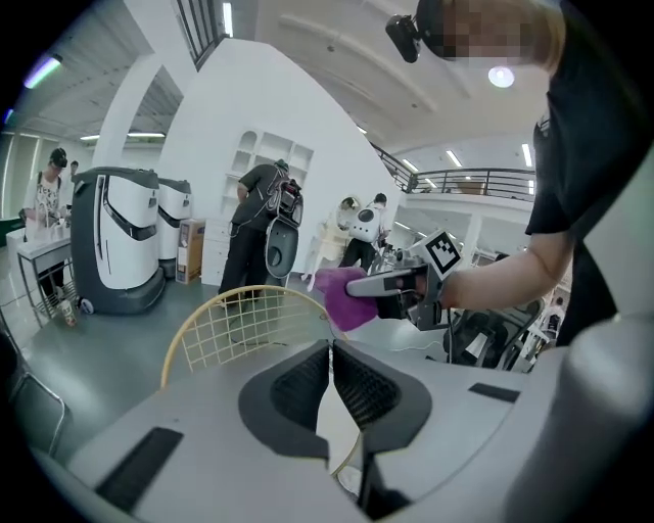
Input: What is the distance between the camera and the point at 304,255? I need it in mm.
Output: 2326 mm
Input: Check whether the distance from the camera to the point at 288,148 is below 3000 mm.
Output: Yes
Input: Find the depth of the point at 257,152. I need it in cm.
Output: 154.5 cm
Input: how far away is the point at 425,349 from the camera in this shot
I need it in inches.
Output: 59.7 in
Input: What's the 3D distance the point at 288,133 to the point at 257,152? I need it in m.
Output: 0.511 m
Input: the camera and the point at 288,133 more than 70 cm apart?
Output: Yes
